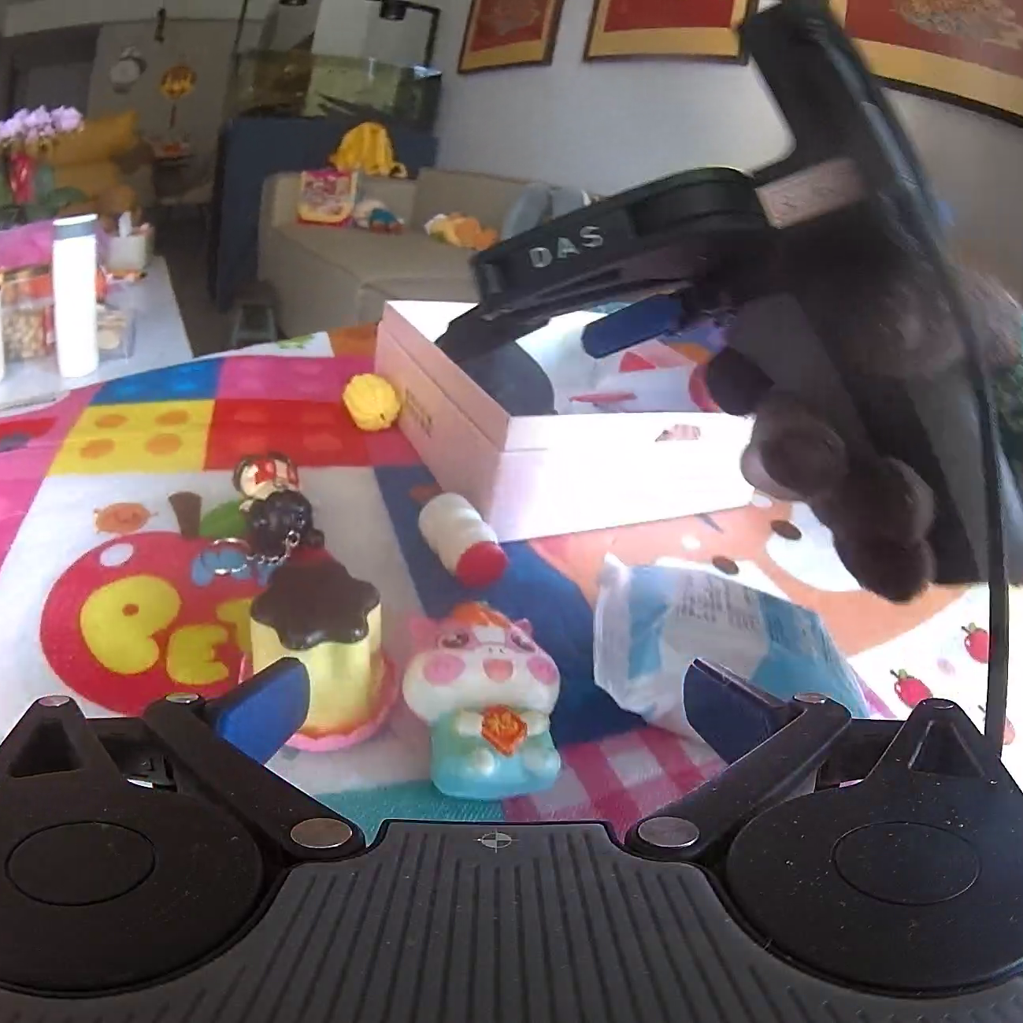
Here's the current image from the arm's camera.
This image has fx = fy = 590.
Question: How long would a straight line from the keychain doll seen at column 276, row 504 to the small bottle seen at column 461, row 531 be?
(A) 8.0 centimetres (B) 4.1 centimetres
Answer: A

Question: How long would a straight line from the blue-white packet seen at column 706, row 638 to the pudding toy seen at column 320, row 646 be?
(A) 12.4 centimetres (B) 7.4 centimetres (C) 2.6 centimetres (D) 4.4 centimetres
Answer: A

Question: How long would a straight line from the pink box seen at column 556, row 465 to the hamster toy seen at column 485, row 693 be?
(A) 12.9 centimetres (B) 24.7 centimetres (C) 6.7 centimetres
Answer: A

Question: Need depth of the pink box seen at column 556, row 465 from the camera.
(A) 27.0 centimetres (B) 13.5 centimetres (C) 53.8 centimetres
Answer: A

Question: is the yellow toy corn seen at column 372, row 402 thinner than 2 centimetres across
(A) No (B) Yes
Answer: A

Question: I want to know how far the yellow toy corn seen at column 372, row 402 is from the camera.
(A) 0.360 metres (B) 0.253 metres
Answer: A

